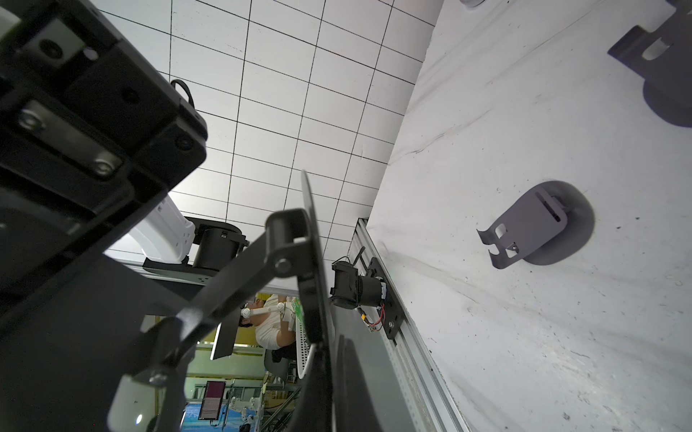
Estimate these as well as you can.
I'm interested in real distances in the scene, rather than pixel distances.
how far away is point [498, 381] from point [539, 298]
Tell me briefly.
Around 10.6 cm, point to point.

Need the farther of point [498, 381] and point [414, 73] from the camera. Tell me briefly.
Point [414, 73], I'd say.

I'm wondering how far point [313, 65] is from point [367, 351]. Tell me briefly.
Straight line: 70.2 cm.

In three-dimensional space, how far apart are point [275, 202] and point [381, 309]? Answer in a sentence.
I get 43.6 cm.

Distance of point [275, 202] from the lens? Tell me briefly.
Roughly 76.8 cm.

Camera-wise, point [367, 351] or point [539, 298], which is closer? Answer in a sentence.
That would be point [539, 298].

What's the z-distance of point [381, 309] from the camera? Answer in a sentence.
It's 55.8 cm away.

